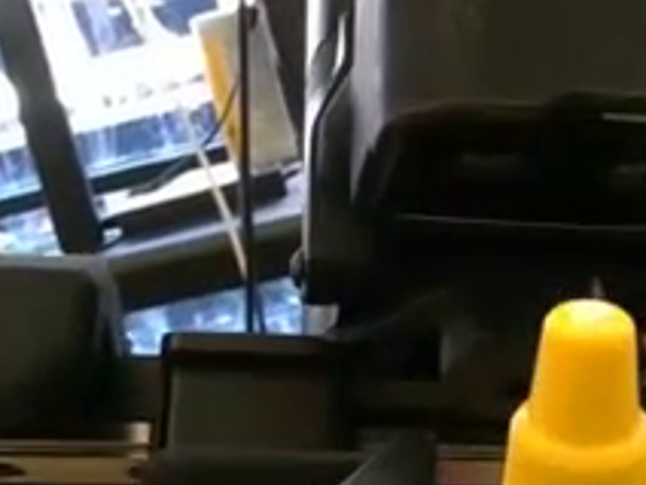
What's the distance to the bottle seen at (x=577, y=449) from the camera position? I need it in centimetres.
7.4 centimetres.
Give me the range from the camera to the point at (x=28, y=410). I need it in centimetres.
12.7 centimetres.
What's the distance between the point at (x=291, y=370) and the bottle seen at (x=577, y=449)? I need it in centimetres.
7.0 centimetres.
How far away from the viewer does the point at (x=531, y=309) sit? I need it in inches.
5.7 inches.
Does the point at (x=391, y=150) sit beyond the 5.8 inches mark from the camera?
No.
